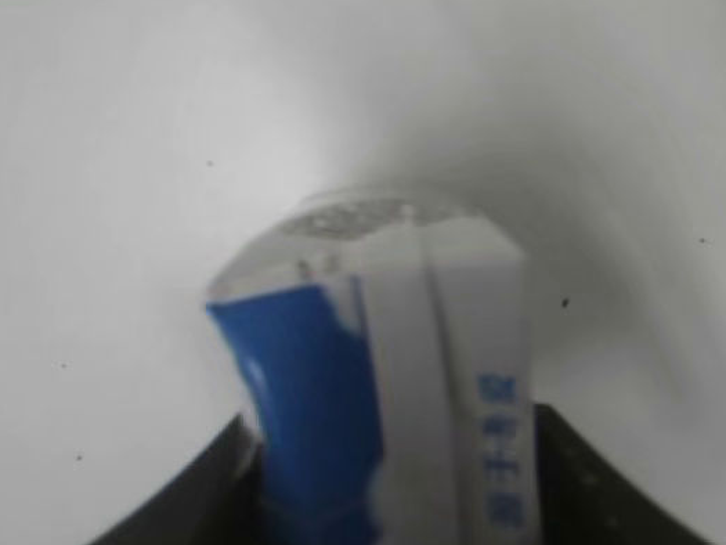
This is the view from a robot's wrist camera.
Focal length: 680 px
Query: What distance separates the surface at (436, 280) from the camera? [m]
Result: 0.072
Query: What distance separates the surface at (581, 253) from the camera? [m]
Result: 0.178
Query: What distance separates the surface at (356, 346) from the camera? [m]
Result: 0.072
Query: What distance separates the surface at (210, 90) from the camera? [m]
Result: 0.173
Query: What distance separates the surface at (109, 365) from the camera? [m]
Result: 0.187
